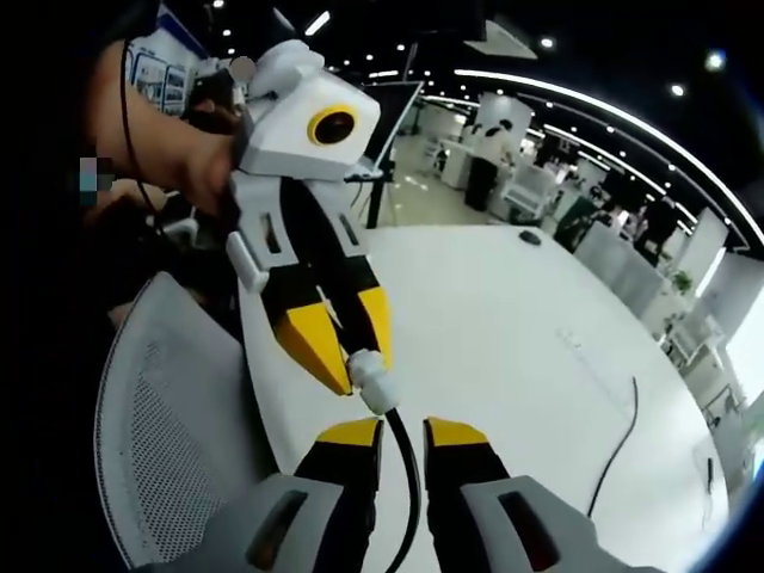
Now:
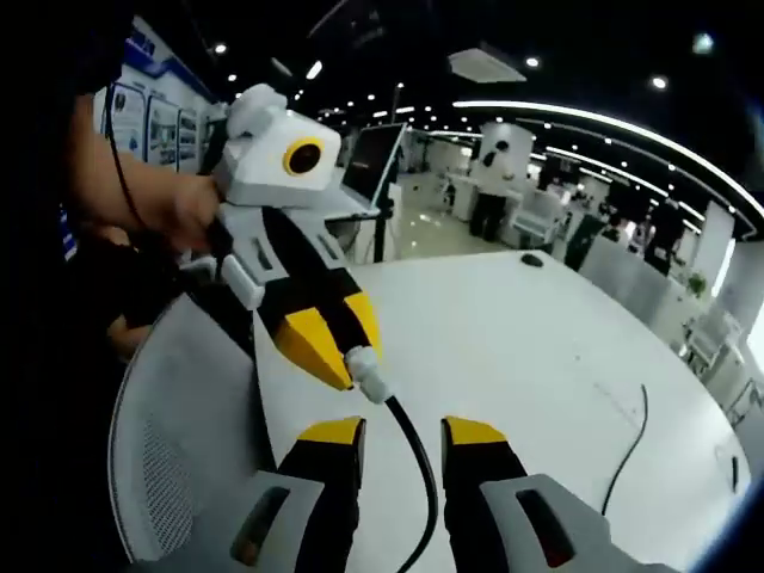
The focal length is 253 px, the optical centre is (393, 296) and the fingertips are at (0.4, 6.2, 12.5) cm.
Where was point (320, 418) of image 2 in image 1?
[331, 417]
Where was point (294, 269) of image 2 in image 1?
[305, 254]
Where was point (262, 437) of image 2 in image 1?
[257, 430]
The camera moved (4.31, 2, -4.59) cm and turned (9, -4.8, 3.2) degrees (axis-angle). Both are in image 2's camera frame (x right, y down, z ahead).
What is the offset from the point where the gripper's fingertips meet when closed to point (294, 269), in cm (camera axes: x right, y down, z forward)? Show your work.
Same point in image 1: (305, 254)
Lens distortion: too large to triangulate
Depth ≈ 16.9 cm
Right of the camera ≈ -7.0 cm
Down from the camera ≈ -1.9 cm
From the fingertips = (right, down, depth) - fingertips = (-7.0, -1.9, 16.9) - (0.4, 6.2, 12.5) = (-7.4, -8.1, 4.4) cm
If I closed now, would that point be between the fingertips? no
